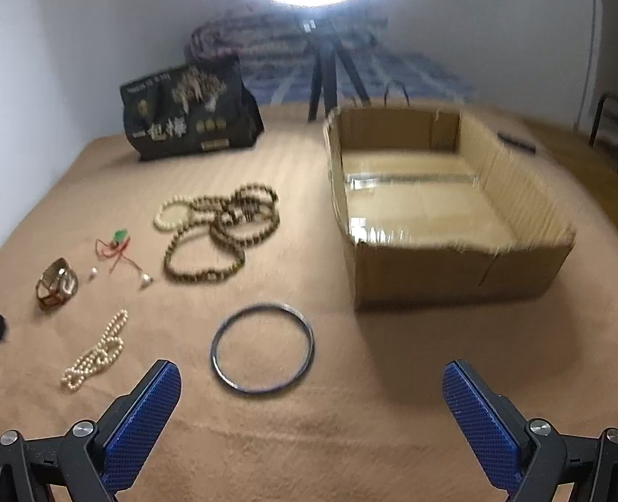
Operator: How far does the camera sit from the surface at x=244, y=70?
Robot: 104.3 cm.
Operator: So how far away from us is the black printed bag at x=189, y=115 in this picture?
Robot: 42.2 cm.
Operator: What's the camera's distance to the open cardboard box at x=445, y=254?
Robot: 15.8 cm.
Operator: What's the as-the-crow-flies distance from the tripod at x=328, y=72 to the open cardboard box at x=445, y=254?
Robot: 33.4 cm.
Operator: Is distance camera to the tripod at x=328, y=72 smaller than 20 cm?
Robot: Nope.
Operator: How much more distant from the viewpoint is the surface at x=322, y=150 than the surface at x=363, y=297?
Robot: 21.1 cm.
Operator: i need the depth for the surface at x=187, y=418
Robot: 16.3 cm.
